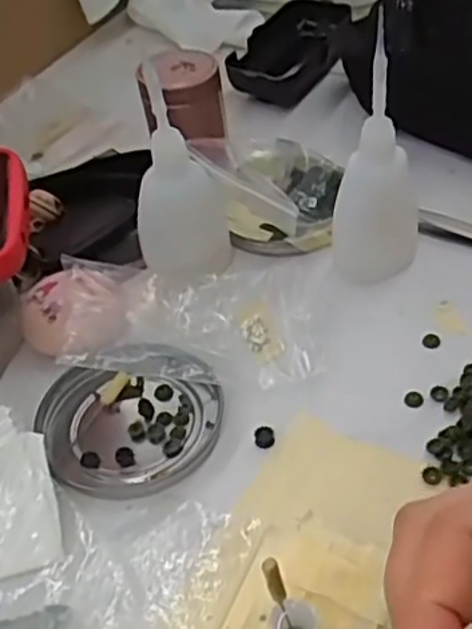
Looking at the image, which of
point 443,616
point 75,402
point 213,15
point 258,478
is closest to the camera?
point 443,616

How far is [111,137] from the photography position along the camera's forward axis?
1.655ft

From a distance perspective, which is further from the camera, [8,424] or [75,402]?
[75,402]

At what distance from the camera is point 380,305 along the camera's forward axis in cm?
37.5

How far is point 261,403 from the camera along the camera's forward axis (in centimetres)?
33.6

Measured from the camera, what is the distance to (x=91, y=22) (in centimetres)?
59.1

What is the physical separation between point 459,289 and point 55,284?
198mm

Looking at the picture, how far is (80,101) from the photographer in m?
0.544

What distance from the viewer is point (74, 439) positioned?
0.337 m

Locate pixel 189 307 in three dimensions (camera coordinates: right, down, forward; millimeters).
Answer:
(-22, -2, 376)

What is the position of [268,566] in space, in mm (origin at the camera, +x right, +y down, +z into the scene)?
(9, 72, 210)

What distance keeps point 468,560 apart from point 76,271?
0.851 ft

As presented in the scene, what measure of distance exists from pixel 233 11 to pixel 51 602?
0.454 m

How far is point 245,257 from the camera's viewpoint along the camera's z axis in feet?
1.357

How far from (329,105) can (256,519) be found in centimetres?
32.7

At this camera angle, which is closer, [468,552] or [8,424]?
[468,552]

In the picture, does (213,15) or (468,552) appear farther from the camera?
(213,15)

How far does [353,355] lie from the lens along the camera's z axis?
0.348m

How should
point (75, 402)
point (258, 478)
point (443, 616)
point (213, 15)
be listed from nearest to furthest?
point (443, 616)
point (258, 478)
point (75, 402)
point (213, 15)

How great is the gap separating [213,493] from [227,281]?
0.125 meters

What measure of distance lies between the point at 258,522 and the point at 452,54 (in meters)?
0.274

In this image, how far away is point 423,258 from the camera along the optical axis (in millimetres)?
399

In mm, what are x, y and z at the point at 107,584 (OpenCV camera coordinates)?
(-47, 100, 279)
